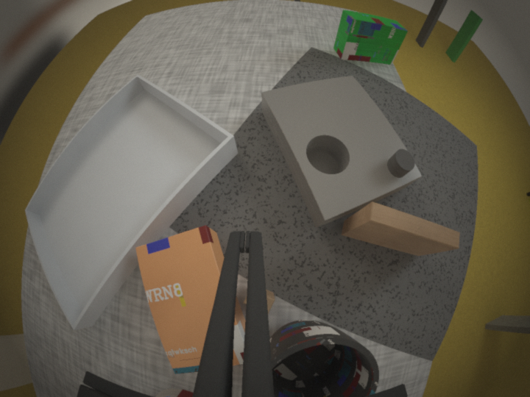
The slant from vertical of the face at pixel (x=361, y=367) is 1°.
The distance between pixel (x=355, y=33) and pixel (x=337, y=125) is 20 cm.
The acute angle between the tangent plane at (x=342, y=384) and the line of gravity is 4°.
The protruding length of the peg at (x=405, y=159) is 2 cm.
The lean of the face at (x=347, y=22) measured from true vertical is 0°.
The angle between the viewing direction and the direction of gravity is 18°.
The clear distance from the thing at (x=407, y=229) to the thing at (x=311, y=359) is 9 cm.
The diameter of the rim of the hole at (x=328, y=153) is 5 cm.
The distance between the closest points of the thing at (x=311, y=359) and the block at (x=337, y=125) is 9 cm.
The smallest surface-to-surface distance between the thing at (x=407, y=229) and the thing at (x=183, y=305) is 12 cm.
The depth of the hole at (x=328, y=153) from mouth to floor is 3 cm.
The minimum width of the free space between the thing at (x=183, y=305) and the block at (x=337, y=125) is 10 cm.
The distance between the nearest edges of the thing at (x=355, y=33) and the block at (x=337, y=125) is 10 cm.
